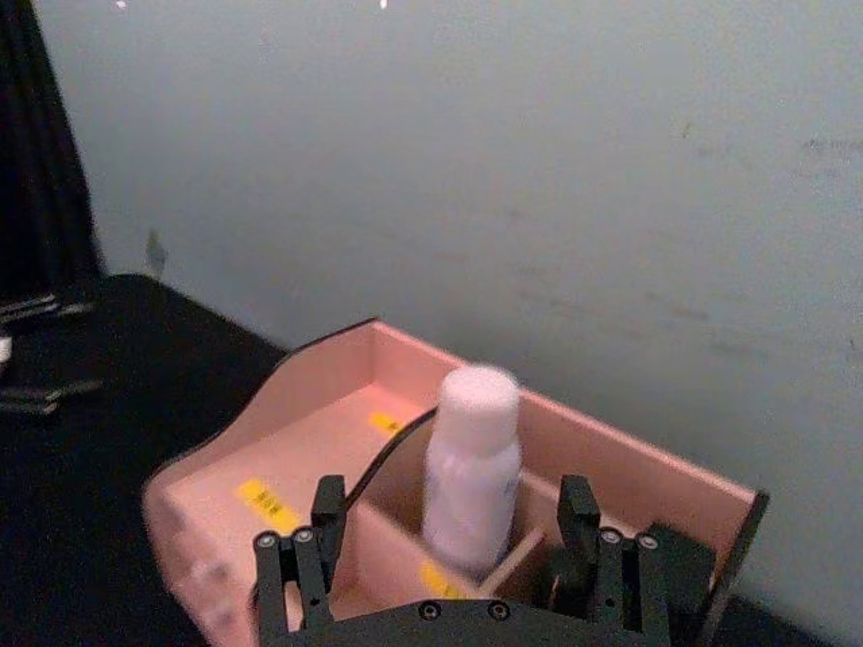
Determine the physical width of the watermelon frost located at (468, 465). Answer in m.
0.045 meters or so.
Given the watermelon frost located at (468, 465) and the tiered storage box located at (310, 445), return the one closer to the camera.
The watermelon frost is closer.
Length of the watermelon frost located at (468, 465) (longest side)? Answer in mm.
Maybe 103 millimeters.
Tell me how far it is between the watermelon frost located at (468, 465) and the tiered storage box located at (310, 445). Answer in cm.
~16.0 centimeters
